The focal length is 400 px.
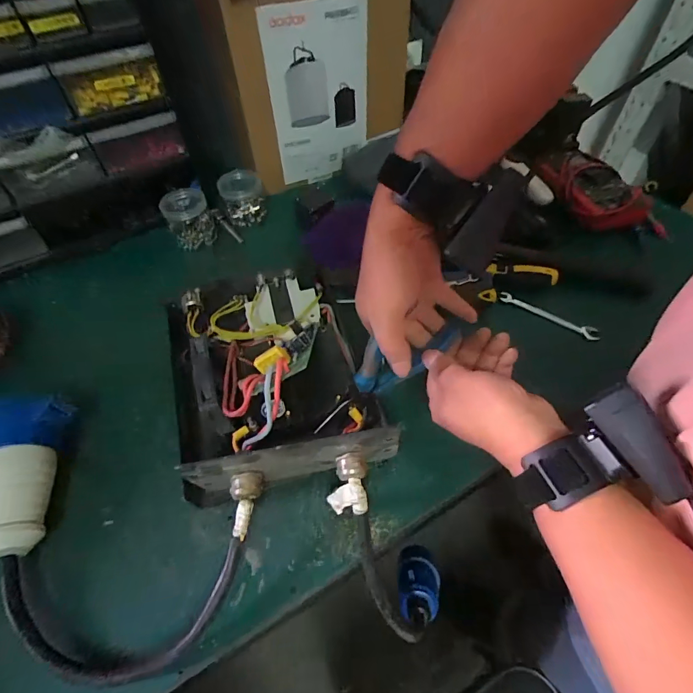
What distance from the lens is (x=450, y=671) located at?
924 millimetres

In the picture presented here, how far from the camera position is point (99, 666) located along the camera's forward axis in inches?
11.40

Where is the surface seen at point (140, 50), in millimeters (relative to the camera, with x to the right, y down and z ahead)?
(-249, -357, 478)

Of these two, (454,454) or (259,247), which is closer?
(454,454)

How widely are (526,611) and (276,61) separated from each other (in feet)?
3.938

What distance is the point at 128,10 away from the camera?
0.448 m

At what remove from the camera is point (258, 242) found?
58.2 centimetres

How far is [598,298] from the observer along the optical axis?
50.2 centimetres

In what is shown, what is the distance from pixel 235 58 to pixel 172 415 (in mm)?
468

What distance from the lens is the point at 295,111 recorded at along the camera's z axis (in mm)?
596

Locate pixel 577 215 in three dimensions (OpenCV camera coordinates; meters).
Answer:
(0.327, -0.186, 0.560)

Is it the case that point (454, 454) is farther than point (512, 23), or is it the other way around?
point (454, 454)

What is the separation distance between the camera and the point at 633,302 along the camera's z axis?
490 mm

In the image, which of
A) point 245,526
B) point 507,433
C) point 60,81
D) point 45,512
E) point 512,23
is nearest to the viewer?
point 512,23

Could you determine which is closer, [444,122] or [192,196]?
[444,122]

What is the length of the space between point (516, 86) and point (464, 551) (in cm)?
110.6

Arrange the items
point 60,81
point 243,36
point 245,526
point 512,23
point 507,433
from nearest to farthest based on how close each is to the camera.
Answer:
point 512,23
point 507,433
point 245,526
point 60,81
point 243,36

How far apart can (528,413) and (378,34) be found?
63.4cm

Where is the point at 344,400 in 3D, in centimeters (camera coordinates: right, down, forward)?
(-0.2, 4.8, 35.2)

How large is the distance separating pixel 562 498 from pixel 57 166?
668 millimetres

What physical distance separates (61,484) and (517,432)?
400mm

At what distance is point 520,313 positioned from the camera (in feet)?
1.642

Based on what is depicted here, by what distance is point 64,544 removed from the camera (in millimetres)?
345
